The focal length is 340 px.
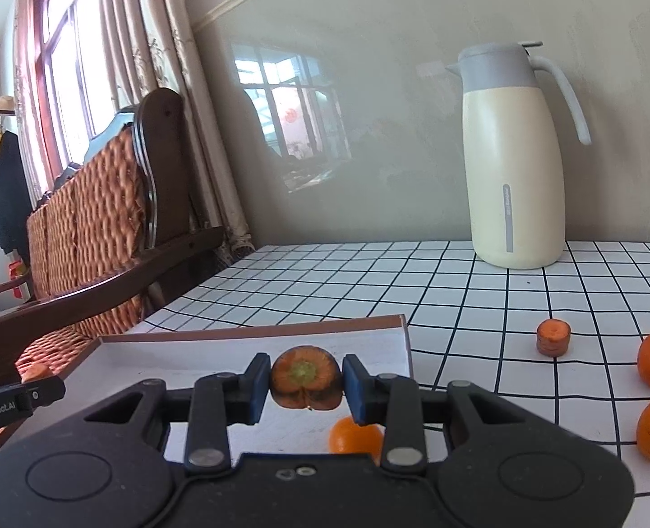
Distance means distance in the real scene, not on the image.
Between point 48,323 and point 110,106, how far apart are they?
0.686 meters

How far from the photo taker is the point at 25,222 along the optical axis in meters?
1.455

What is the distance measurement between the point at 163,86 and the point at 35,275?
139.6 cm

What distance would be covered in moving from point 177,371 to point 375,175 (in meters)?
0.434

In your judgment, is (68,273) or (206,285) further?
(68,273)

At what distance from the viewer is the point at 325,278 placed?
464mm

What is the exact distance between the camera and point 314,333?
10.38 inches

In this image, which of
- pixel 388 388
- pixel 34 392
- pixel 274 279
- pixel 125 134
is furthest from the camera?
pixel 125 134

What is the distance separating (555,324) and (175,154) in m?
0.702

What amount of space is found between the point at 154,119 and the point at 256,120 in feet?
0.701

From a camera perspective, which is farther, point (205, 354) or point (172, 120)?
point (172, 120)

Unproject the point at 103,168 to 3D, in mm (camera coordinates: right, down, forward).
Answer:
(-540, -244, 675)

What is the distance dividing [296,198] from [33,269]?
5.500 feet

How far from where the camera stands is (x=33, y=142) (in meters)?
1.263

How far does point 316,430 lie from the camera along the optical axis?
0.210 m

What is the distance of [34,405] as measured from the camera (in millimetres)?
132

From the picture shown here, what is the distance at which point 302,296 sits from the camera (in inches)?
16.84

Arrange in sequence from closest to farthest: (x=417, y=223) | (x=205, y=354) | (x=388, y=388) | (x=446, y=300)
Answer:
(x=388, y=388) → (x=205, y=354) → (x=446, y=300) → (x=417, y=223)

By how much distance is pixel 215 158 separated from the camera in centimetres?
66.7

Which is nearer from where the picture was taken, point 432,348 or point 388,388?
point 388,388

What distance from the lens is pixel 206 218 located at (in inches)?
27.99

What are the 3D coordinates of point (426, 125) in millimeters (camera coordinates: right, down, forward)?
(160, -219, 484)

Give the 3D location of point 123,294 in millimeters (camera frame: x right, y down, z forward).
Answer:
(-333, 47, 485)
